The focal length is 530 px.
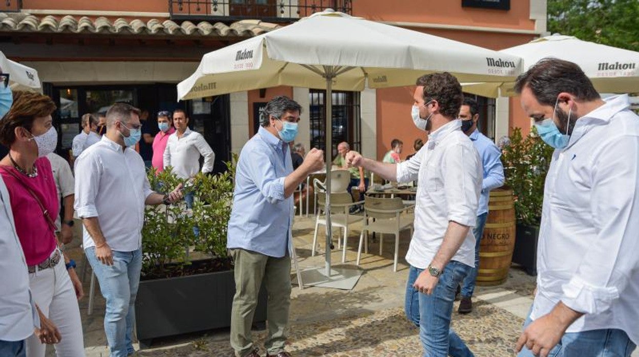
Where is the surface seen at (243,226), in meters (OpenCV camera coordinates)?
(-0.50, 0.32, 3.51)

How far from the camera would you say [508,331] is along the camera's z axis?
4309 mm

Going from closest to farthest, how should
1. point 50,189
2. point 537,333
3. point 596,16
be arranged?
1. point 537,333
2. point 50,189
3. point 596,16

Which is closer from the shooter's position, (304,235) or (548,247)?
(548,247)

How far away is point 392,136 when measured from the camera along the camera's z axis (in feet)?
37.7

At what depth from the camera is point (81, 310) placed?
484 cm

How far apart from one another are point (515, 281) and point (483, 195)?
60.6 inches

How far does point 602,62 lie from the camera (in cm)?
629

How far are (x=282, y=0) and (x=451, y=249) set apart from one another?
920cm

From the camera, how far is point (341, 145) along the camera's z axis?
859cm

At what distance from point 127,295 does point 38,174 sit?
1.11m

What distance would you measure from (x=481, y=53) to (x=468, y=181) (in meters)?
2.91

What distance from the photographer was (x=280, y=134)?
142 inches

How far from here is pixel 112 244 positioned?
3381mm

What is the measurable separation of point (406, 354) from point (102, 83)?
28.1ft

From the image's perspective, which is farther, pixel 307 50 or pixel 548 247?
pixel 307 50

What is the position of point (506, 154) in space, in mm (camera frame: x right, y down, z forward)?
(2091, -273, 5969)

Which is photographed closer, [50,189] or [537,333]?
[537,333]

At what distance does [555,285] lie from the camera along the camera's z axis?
6.61 ft

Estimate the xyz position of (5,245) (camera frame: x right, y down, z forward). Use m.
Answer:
(-1.08, 0.23, 1.84)

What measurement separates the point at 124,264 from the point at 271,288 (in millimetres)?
988

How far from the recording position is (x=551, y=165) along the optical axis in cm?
215

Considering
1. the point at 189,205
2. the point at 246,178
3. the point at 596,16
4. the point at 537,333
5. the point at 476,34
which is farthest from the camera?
the point at 596,16
